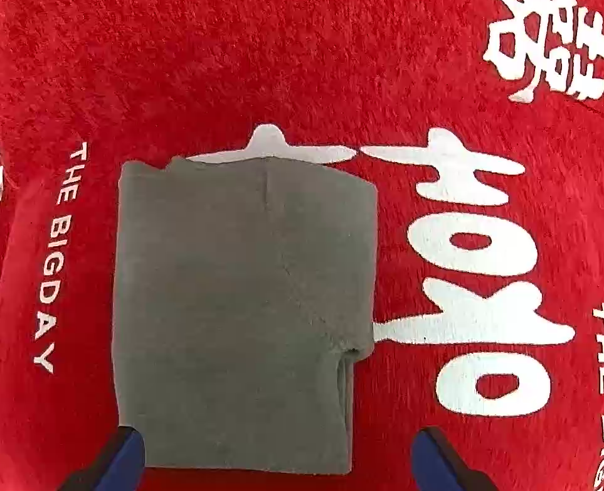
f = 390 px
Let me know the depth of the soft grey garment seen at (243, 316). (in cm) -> Approximately 27.8 cm.
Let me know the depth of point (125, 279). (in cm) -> Approximately 29.9 cm.
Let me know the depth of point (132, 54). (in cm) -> Approximately 30.9 cm.
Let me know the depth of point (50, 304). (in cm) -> Approximately 34.5 cm.
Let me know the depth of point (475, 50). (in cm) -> Approximately 30.4 cm.
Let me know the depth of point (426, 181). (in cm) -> Approximately 36.4 cm.
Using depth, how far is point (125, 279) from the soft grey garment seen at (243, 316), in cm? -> Approximately 11.0 cm.
